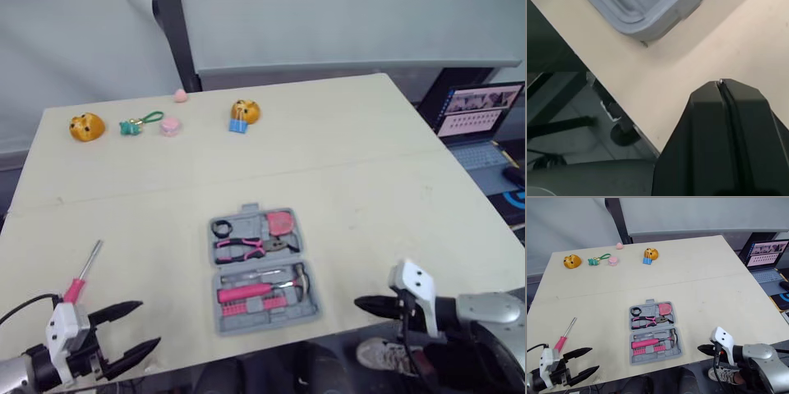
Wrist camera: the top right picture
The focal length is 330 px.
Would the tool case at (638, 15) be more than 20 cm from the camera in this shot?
No.
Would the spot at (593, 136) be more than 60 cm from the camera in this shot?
Yes.
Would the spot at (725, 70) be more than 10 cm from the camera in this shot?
Yes.
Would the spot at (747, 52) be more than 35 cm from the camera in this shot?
No.
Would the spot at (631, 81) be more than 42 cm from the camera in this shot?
No.
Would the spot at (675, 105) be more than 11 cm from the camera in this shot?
Yes.
